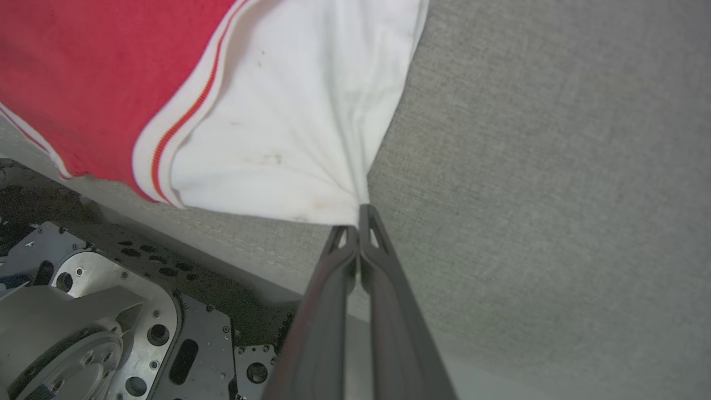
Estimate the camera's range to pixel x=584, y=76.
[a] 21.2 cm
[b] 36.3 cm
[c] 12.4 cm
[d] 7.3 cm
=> [c]
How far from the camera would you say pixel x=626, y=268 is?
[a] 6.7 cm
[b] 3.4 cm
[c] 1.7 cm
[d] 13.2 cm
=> [d]
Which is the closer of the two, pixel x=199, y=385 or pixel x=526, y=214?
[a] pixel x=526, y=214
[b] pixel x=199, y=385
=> [a]
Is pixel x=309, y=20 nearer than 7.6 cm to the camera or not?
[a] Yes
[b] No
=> [b]
